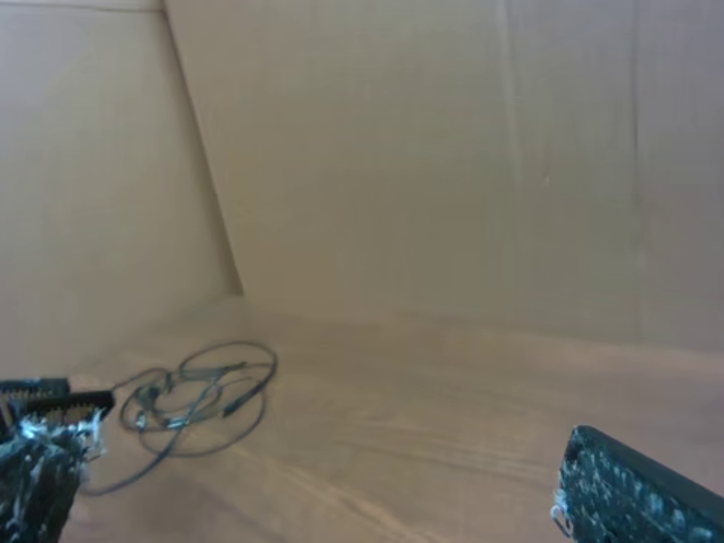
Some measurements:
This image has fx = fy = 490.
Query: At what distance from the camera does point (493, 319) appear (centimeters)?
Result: 75.1 cm
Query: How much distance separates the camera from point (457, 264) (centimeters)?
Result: 75.8 cm
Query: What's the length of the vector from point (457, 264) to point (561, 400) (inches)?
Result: 10.4 in
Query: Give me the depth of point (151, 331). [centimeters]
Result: 105.3 cm
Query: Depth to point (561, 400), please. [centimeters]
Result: 55.4 cm
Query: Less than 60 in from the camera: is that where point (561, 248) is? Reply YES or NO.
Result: YES
